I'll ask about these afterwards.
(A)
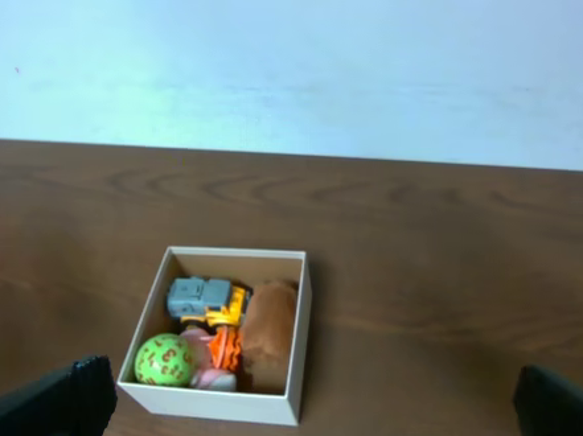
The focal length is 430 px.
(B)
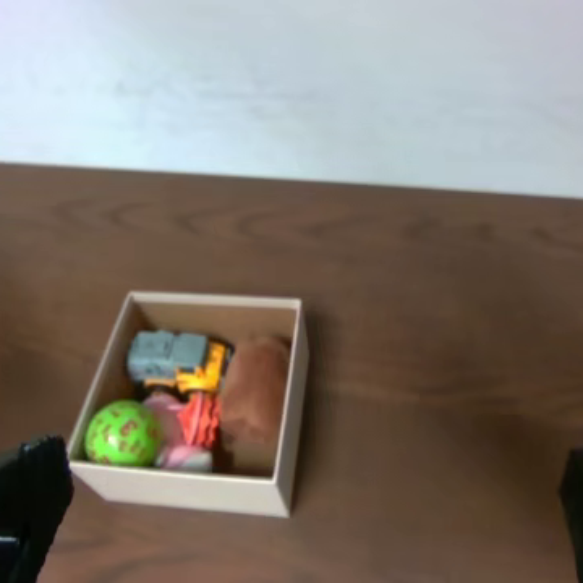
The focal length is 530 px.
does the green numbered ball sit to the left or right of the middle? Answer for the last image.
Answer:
left
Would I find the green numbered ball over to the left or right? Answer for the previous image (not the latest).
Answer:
left
